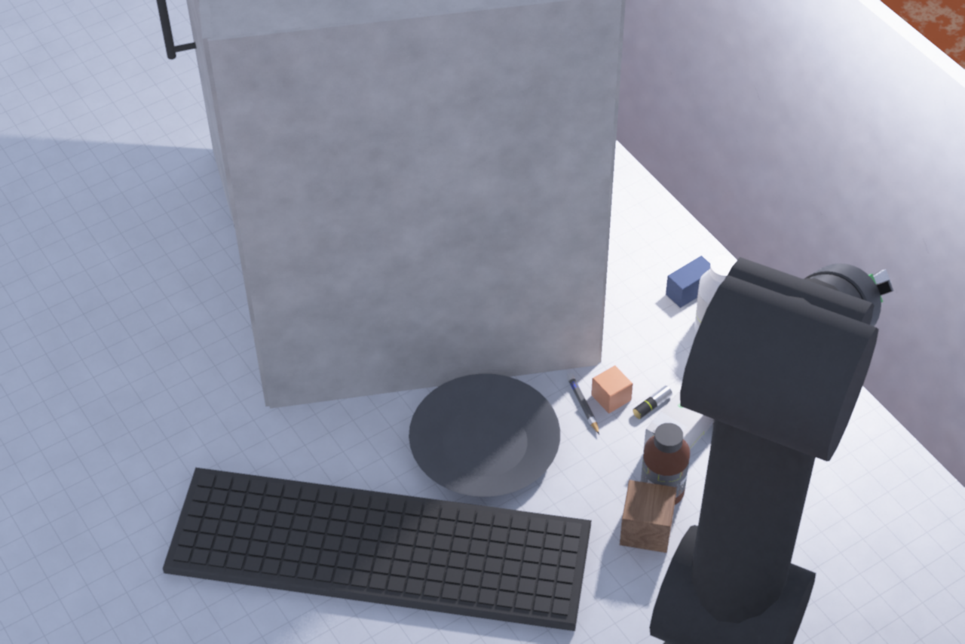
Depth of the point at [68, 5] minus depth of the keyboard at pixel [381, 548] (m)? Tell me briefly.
0.59 metres behind.
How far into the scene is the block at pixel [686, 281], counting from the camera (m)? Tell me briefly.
It's about 2.07 metres away.
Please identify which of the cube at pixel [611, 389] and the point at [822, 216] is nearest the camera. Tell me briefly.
The cube at pixel [611, 389], by the look of it.
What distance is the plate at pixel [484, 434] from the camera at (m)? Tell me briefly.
Depth: 1.97 metres.
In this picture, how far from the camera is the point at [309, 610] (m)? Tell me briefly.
Around 1.83 metres.
